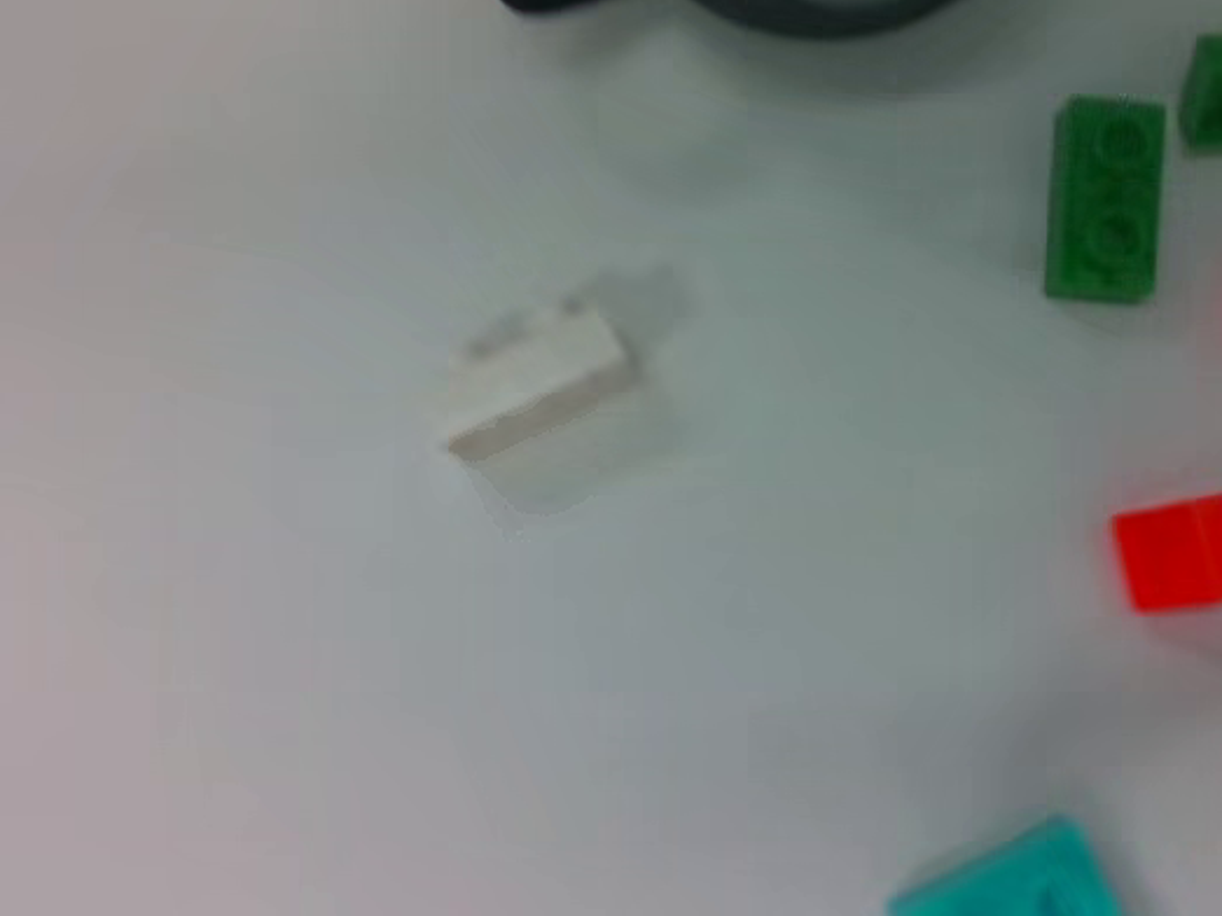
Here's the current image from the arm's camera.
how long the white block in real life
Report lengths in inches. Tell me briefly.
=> Lengthwise, the white block comes in at around 1.2 in.
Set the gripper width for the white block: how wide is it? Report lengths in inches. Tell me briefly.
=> The physical width of the white block comes out to 0.6 in.
